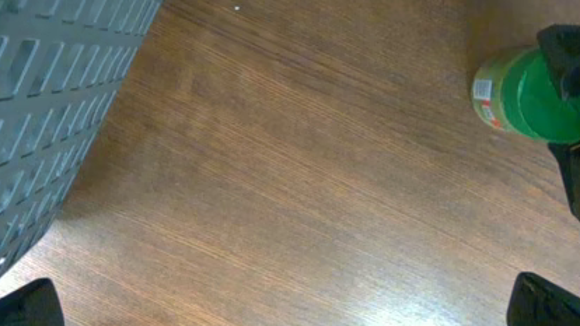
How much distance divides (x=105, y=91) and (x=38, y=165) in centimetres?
8.6

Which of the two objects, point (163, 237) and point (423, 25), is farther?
point (163, 237)

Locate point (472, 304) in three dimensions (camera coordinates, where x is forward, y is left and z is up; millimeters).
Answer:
(417, -166, -128)

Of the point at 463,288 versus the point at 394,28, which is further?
the point at 463,288

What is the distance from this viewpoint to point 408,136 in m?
0.393

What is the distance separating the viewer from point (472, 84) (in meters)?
0.384

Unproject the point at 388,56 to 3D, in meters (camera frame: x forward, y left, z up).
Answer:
(0.382, -0.084, 0.090)

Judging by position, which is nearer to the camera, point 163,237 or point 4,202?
point 4,202

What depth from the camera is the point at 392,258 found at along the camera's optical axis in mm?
411

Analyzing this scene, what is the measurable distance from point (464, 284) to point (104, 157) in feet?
1.118

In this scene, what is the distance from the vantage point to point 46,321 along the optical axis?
91 mm

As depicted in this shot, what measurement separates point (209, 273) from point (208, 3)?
0.781ft

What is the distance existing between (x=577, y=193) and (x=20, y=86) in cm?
32.2

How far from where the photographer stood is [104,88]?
13.07 inches

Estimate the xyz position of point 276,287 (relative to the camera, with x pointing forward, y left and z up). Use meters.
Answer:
(0.418, 0.012, -0.113)

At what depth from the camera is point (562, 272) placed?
1.342 feet

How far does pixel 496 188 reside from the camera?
39.8 centimetres

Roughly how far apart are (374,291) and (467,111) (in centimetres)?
18.0

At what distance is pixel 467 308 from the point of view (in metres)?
0.417

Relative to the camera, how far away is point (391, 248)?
410mm

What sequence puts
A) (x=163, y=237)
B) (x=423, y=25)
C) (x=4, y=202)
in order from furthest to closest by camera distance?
(x=163, y=237), (x=423, y=25), (x=4, y=202)

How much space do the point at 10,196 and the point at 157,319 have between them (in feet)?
0.705

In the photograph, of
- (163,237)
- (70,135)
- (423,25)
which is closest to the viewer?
(70,135)
